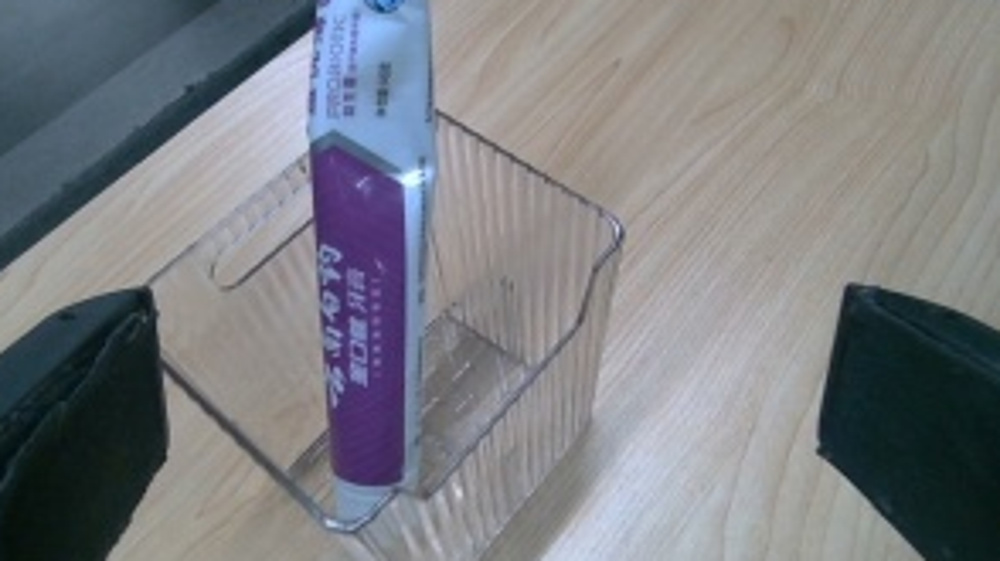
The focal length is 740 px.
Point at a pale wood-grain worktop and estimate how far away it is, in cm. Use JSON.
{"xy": [780, 86], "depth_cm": 36.6}
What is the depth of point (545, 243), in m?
0.226
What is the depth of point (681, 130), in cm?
35.9
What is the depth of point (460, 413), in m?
0.286
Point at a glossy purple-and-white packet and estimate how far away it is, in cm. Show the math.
Location: (372, 209)
Opposite edges: (315, 218), (427, 213)
Apparent span = √((427 - 315)² + (218 - 213)²) = 112 px
Actual span ≈ 3.3 cm
Distance = focal length · actual span / apparent span = 740 · 3.3 / 112 = 21.8 cm
